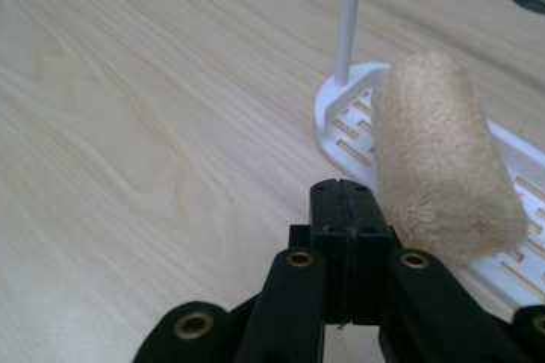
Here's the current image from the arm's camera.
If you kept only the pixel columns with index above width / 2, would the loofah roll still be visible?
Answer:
yes
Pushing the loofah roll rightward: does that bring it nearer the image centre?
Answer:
no
